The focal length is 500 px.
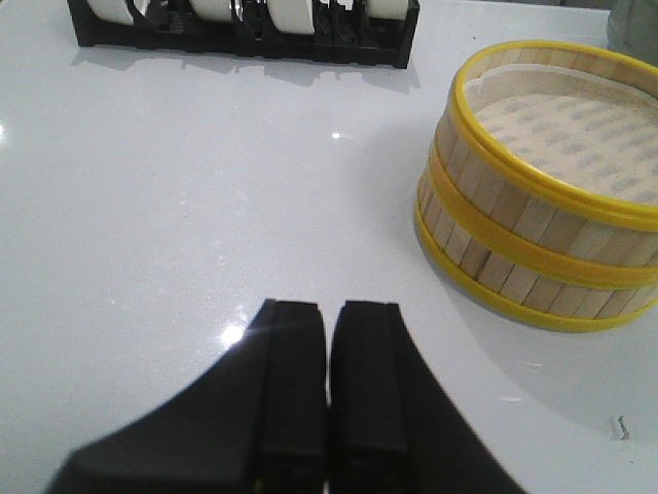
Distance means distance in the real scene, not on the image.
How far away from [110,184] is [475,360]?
13.39 inches

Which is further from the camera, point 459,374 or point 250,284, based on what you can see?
point 250,284

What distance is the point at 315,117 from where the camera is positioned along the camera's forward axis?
55.9 cm

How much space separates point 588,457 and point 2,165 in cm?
51.8

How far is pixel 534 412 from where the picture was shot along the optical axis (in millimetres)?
342

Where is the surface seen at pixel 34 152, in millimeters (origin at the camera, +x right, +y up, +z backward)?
(-274, 66, -471)

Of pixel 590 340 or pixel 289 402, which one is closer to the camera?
pixel 289 402

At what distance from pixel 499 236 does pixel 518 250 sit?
0.016m

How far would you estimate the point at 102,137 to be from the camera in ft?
1.628

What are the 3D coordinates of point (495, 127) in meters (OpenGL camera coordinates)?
(0.134, 0.079, -0.412)

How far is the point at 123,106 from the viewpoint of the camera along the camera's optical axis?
1.759 ft

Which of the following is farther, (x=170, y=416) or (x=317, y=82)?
(x=317, y=82)

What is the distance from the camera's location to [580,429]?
1.104ft

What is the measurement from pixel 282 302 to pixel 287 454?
47 mm

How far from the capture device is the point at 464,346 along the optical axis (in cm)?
37.2

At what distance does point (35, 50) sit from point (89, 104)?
5.33 inches

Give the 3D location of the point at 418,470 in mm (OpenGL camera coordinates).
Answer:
(12, -32, -67)

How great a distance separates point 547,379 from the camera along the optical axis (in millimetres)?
360

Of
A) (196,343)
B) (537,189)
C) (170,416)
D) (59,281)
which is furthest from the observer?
(59,281)

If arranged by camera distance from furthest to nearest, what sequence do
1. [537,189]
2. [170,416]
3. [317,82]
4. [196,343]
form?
[317,82]
[196,343]
[537,189]
[170,416]

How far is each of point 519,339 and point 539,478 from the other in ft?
0.325

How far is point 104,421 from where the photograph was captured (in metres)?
0.310

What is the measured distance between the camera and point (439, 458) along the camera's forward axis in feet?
0.227
